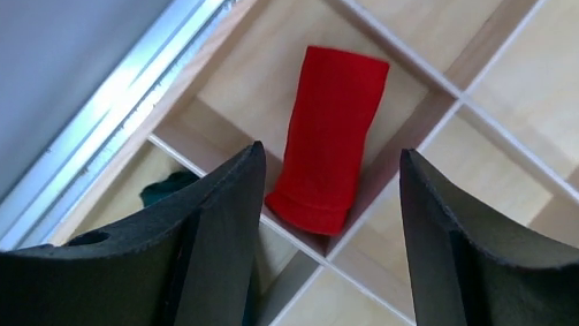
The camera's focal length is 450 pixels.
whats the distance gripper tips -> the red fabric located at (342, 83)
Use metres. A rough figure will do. 0.08
